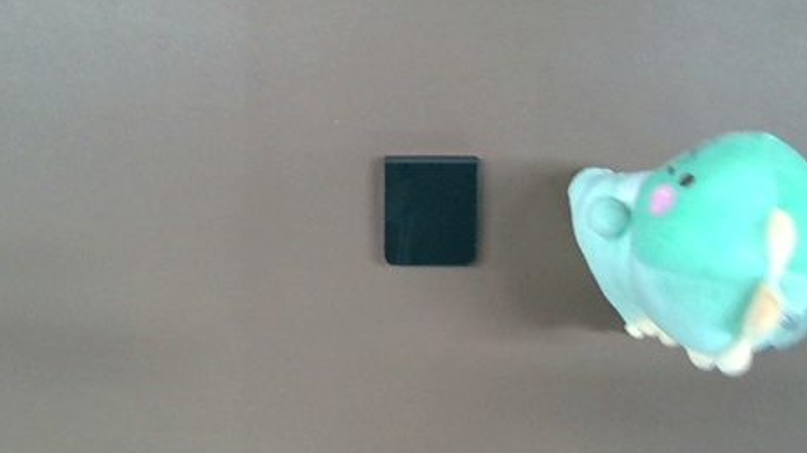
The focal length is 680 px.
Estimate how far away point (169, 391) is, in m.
0.573
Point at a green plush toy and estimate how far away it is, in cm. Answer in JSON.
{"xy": [710, 246], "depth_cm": 35.2}
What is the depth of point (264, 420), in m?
0.573
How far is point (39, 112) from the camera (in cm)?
53.2
